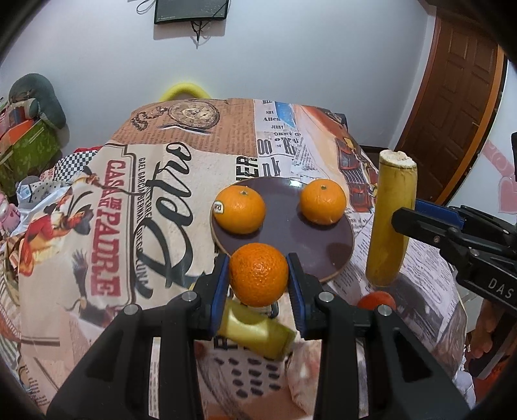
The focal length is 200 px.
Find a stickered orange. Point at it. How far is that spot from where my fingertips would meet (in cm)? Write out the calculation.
Where the fingertips would meet: at (258, 259), depth ≈ 13.1 cm
Stickered orange: at (240, 209), depth ≈ 21.7 cm
Ahead = object depth − fingertip depth = 21.7 − 13.1 = 8.6 cm
Right of the fingertips ≈ -2.0 cm
Down from the fingertips ≈ -3.3 cm
Distance = √(ahead² + right² + down²) = √(8.6² + (-2.0)² + (-3.3)²) = 9.4 cm
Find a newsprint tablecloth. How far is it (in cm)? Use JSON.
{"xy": [107, 206], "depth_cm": 22.0}
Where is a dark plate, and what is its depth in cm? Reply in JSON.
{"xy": [290, 239], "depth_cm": 25.2}
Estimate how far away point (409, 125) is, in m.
1.483
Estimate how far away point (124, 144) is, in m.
0.321
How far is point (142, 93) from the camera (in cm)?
89.4
